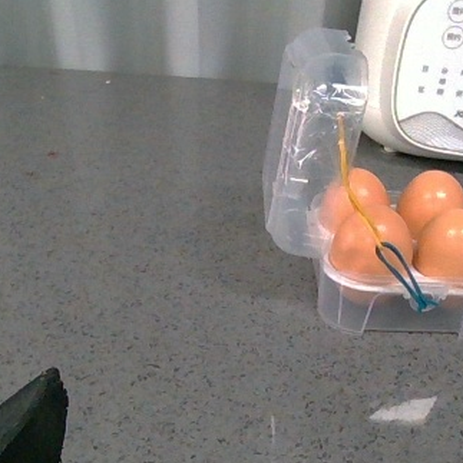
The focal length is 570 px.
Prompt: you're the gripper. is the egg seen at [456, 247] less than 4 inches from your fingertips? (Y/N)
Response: N

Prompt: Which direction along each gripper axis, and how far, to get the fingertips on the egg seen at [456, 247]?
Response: right: 3.8 inches, down: 2.5 inches and forward: 6.9 inches

